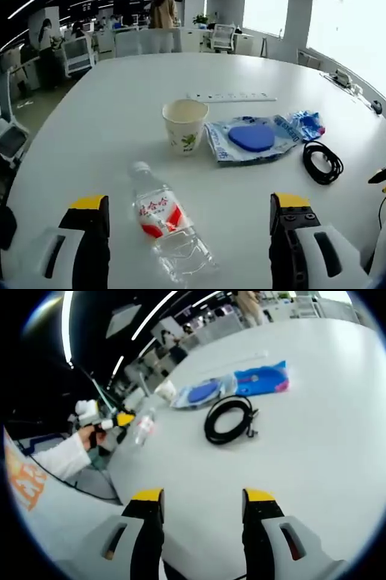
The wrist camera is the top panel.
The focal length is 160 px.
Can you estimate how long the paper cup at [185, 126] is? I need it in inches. It's 3.5 inches long.
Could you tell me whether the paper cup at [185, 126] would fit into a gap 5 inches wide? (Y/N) Y
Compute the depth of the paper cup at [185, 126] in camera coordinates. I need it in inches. It's 8.7 inches away.
